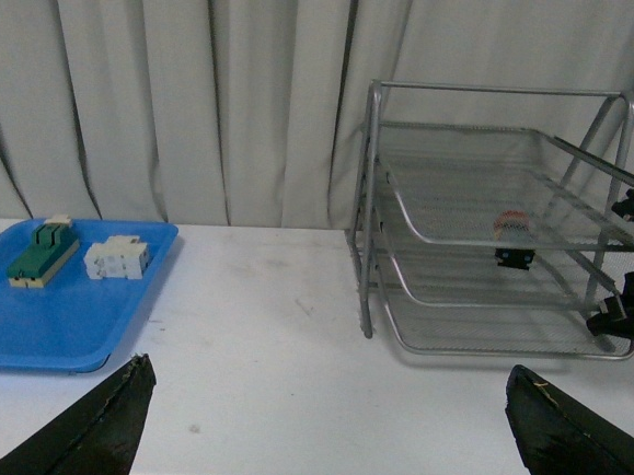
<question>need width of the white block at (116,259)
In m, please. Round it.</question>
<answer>about 0.09m</answer>
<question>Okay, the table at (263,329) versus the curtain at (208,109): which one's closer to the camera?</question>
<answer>the table</answer>
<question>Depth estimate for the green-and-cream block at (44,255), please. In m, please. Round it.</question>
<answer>about 0.61m</answer>
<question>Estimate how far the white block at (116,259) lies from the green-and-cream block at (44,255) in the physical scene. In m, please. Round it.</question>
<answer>about 0.11m</answer>
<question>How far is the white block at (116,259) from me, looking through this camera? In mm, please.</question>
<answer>about 605mm</answer>
